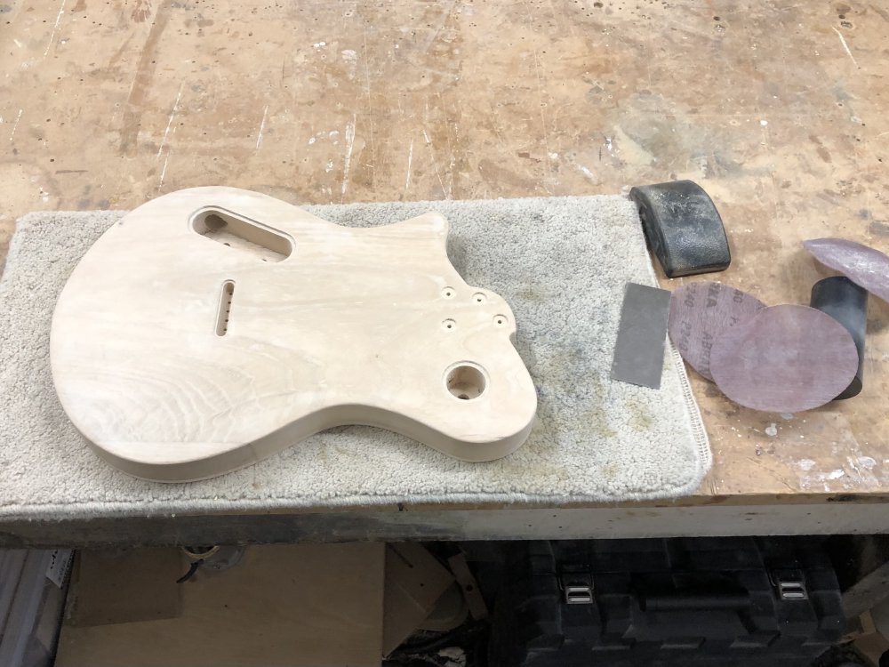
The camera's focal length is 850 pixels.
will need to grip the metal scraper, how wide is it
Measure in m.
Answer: I'd put it at 0.043 meters.
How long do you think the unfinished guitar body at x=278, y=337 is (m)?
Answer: It's 0.380 meters long.
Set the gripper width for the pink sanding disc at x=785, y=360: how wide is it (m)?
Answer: About 0.125 meters, judging by the image.
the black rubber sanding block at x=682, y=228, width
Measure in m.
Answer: I'd estimate 0.071 meters.
